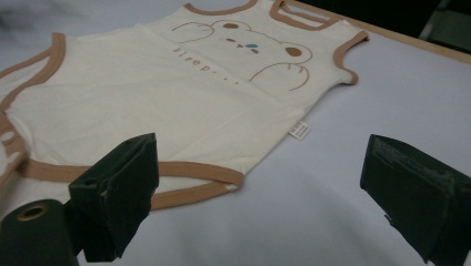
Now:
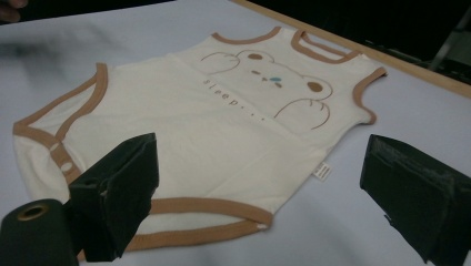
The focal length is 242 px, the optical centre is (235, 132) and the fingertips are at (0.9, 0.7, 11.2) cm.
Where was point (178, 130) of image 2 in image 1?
[142, 96]
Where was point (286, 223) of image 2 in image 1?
[259, 183]
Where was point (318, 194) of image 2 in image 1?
[295, 153]
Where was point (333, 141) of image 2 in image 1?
[312, 101]
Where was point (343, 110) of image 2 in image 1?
[323, 72]
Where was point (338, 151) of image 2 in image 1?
[317, 110]
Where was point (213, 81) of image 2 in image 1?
[184, 49]
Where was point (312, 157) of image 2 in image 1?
[289, 117]
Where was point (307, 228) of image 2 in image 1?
[282, 188]
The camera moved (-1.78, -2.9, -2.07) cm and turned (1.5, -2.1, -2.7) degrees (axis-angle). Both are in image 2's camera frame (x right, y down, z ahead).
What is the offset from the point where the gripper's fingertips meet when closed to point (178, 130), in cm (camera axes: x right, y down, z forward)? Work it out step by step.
In image 1: (142, 96)
Lens distortion: small
Without the rotation = (142, 96) rotated by (-1.5, 2.1, 2.7) degrees = (154, 99)
Disparity in y = 99 − 130 = -31 px
Pixels from centre = 99 − 132 = -33 px
Depth = (focal length × move down − pixels from centre × move ahead) ÷ disparity = (242 × (-2.9) − (-33) × (-2.07)) ÷ (-31) = (-701.8 − 68.31) ÷ (-31) = -770.11 ÷ (-31) = 24.8 cm
Right of the camera = (x − centre x) × depth ÷ focal length = (178 − 235) × 24.8 ÷ 242 = -5.8 cm
Down from the camera = (y − centre y) × depth ÷ focal length = (130 − 132) × 24.8 ÷ 242 = -0.2 cm
Offset = (right, down, depth) − fingertips = (-5.8, -0.2, 24.8) − (0.9, 0.7, 11.2) = (-6.7, -0.9, 13.6) cm
If I closed now, would that point be between the fingertips? no
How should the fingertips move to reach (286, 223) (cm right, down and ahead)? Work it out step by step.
In image 1: (259, 183)
Lens distortion: small
Without the rotation = (259, 183) rotated by (-1.5, 2.1, 2.7) degrees = (266, 191)
Disparity in y = 191 − 223 = -32 px
Pixels from centre = 191 − 132 = 59 px
Depth = (focal length × move down − pixels from centre × move ahead) ÷ disparity = (242 × (-2.9) − 59 × (-2.07)) ÷ (-32) = (-701.8 − (-122.13)) ÷ (-32) = -579.67 ÷ (-32) = 18.1 cm
Right of the camera = (x − centre x) × depth ÷ focal length = (286 − 235) × 18.1 ÷ 242 = 3.8 cm
Down from the camera = (y − centre y) × depth ÷ focal length = (223 − 132) × 18.1 ÷ 242 = 6.8 cm
Offset = (right, down, depth) − fingertips = (3.8, 6.8, 18.1) − (0.9, 0.7, 11.2) = (2.9, 6.1, 6.9) cm
If I closed now, would that point be between the fingertips? no
